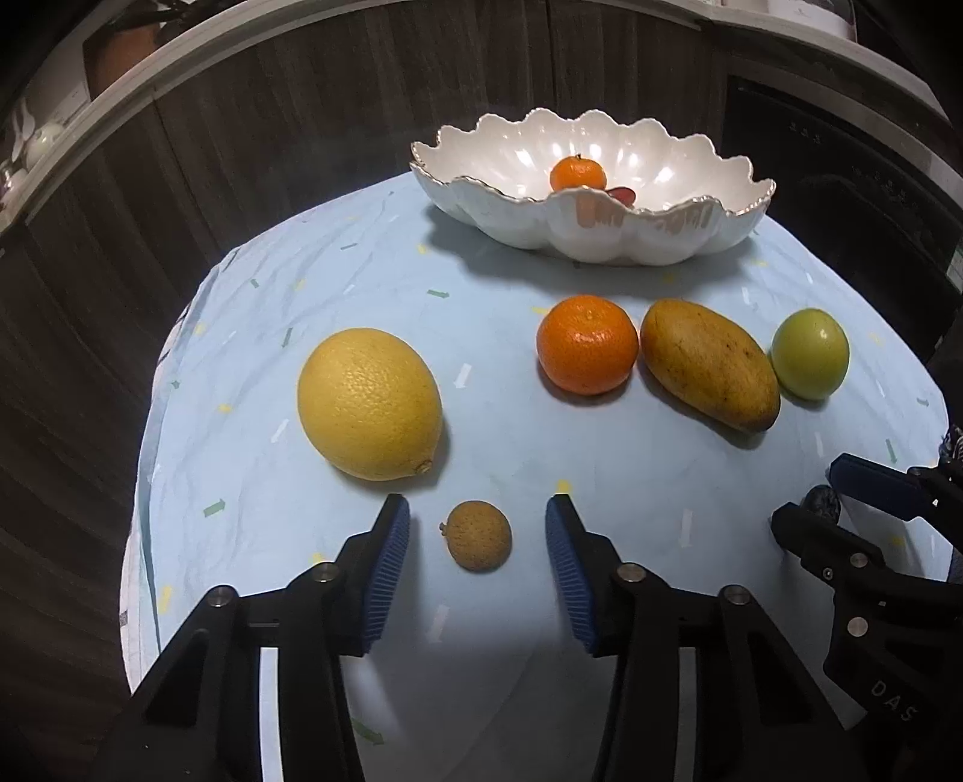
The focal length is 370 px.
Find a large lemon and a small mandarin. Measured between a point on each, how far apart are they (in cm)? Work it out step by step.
Large lemon: at (369, 403), depth ≈ 11.5 cm
Small mandarin: at (587, 343), depth ≈ 14.0 cm
Difference across the image ≈ 8.1 cm
Depth difference = 14.0 - 11.5 = 2.5 cm
Straight-line distance = sqrt(difference across the image^2 + depth difference^2) = sqrt(8.1^2 + 2.5^2) = 8.5 cm
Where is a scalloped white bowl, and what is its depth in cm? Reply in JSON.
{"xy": [700, 202], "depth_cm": 13.3}
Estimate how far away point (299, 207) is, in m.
0.457
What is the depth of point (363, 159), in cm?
44.0
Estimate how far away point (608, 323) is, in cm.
14.3
